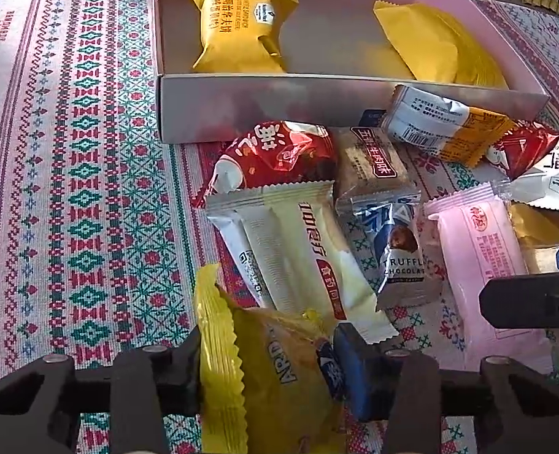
So how far away from us is pixel (322, 6) in this picture (cm)?
Answer: 33.9
Quick one: depth of pixel (164, 83) (cm)?
Answer: 19.7
If you measured straight from pixel (72, 196) to pixel (316, 60) with a ruler, what would you get (cm)?
Answer: 18.2
how far away is pixel (316, 60) from the camera in this shot
In cm, please.
Answer: 29.5
Let me know the depth of pixel (77, 157). In cm, please.
Answer: 22.0
please estimate depth for pixel (264, 364)
In cm, please.
Answer: 12.4
Depth estimate for pixel (54, 248), please. In cm, please.
Answer: 19.1
